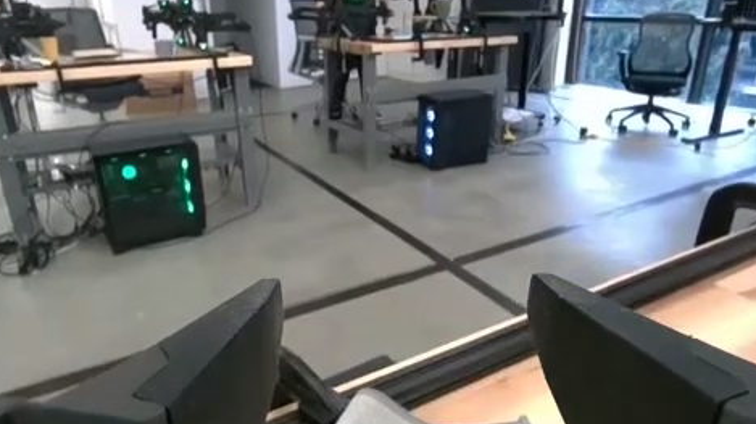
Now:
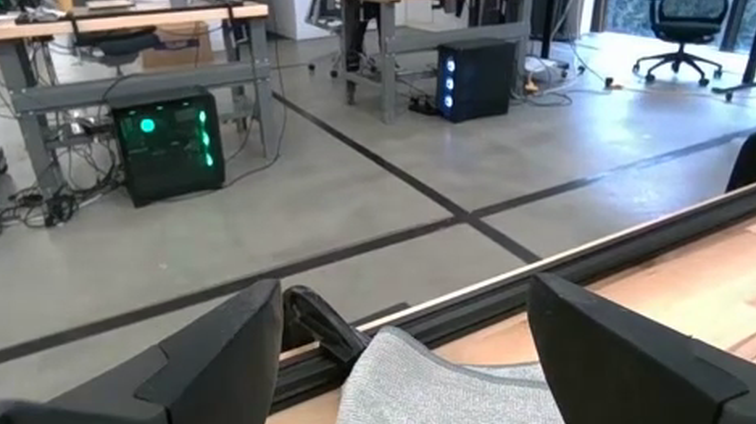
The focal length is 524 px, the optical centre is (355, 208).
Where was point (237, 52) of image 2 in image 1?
[221, 100]
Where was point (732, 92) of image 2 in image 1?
[700, 142]
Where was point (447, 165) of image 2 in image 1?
[428, 212]
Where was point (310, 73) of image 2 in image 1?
[293, 121]
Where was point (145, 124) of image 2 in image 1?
[127, 171]
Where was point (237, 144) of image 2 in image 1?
[219, 191]
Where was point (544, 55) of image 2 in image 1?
[520, 106]
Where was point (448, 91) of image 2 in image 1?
[429, 139]
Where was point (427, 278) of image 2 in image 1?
[409, 326]
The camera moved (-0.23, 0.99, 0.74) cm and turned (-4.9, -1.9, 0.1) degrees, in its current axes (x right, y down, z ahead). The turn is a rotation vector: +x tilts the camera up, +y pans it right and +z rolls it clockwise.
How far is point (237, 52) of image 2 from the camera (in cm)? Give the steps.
In image 1: (221, 100)
Lens distortion: small
Without the rotation = (221, 100) rotated by (4.9, 1.9, -0.1) degrees = (236, 54)
Shift in y = 54 − 52 = 2 px, too small to triangulate
Depth ≈ 279.3 cm
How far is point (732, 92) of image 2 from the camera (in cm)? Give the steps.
In image 1: (700, 142)
Lens distortion: small
Without the rotation = (700, 142) rotated by (4.9, 1.9, -0.1) degrees = (731, 93)
Shift in x = 731 − 732 = -1 px, too small to triangulate
Depth ≈ 370.5 cm
